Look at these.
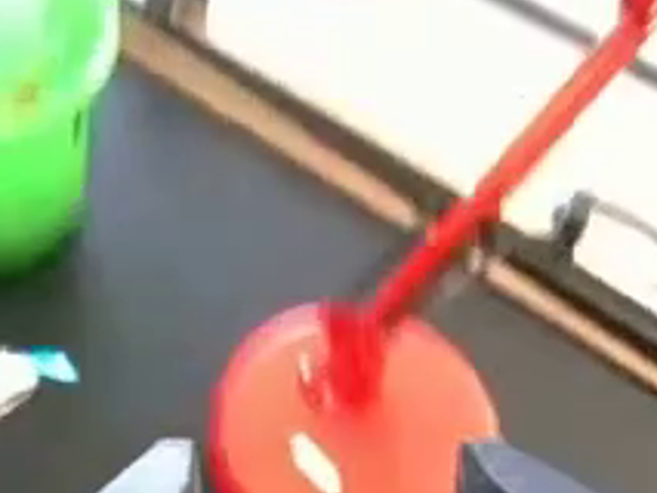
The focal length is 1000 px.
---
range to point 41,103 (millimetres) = 479
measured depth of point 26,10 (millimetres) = 552
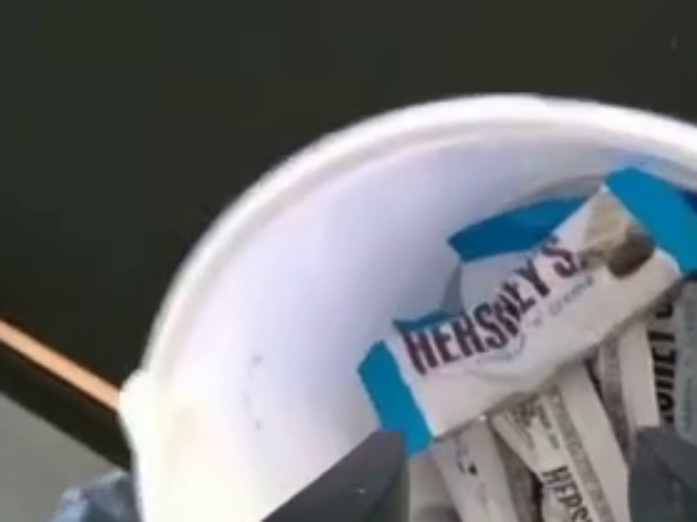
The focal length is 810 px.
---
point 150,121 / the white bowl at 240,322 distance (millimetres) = 147
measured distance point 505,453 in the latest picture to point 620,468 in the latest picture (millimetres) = 31
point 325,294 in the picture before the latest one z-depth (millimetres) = 591
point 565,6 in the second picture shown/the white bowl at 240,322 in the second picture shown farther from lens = point 565,6 in the second picture shown
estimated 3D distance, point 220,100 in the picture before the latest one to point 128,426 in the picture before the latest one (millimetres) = 258
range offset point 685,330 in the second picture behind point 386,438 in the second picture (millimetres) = 84
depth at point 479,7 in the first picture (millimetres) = 2227
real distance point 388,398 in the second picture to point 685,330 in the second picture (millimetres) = 73
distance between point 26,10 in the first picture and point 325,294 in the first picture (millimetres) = 234
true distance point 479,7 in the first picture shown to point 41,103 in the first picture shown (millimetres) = 1862
